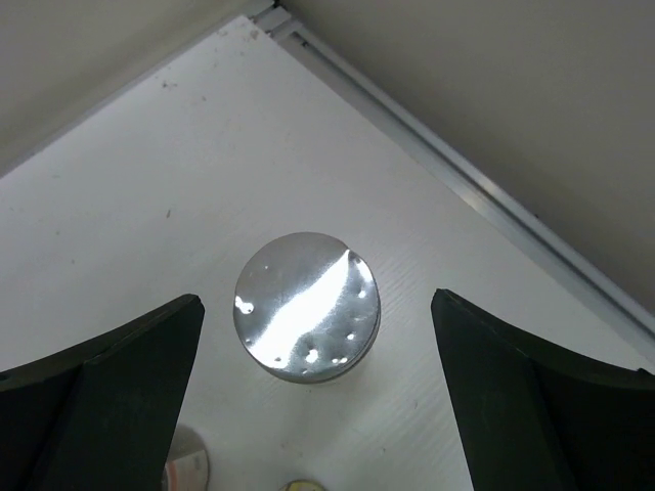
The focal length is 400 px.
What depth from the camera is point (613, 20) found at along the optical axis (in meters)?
0.214

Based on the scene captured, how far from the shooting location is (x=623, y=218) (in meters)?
0.293

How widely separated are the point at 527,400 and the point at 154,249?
31.2 cm

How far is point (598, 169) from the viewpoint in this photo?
11.16 inches

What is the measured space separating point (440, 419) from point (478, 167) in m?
0.222

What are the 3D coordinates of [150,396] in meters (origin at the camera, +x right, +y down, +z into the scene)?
(-0.047, 0.039, 0.106)

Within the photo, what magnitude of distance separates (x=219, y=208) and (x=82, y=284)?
0.411ft

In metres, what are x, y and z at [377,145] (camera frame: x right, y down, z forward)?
(0.042, -0.090, 0.352)

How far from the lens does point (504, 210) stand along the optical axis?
1.106 ft

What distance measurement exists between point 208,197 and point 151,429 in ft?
0.853

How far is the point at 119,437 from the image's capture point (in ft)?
0.298

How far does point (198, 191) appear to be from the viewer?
34.6cm

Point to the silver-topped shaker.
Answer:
[307,307]

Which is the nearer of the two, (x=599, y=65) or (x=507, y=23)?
(x=599, y=65)

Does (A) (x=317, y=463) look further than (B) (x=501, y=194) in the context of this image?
No

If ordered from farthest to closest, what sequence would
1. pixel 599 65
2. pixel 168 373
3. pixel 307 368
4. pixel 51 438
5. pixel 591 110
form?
pixel 591 110 > pixel 599 65 > pixel 307 368 > pixel 168 373 > pixel 51 438

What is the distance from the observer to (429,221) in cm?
32.5

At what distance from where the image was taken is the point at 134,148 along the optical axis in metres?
0.366
